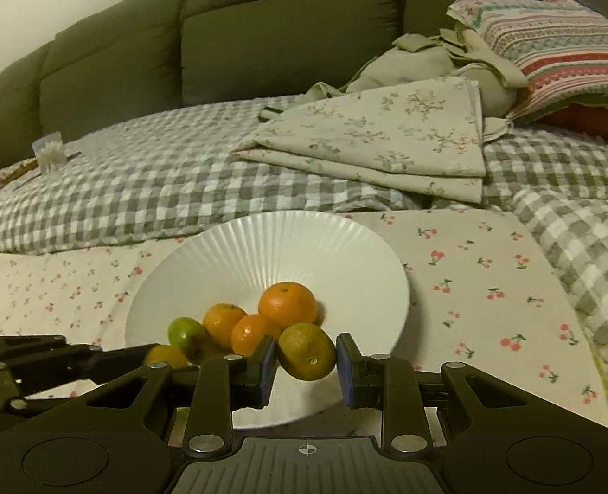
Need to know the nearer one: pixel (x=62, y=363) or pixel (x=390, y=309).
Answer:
That's pixel (x=62, y=363).
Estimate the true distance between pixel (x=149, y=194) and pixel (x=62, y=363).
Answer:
Looks like 300 millimetres.
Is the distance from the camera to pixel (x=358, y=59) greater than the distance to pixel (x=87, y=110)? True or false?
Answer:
false
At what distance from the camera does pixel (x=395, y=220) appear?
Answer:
Maybe 322 millimetres.
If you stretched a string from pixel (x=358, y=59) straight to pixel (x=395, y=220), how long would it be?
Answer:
Roughly 549 millimetres in a straight line.
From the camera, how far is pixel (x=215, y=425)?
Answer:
63 millimetres from the camera.
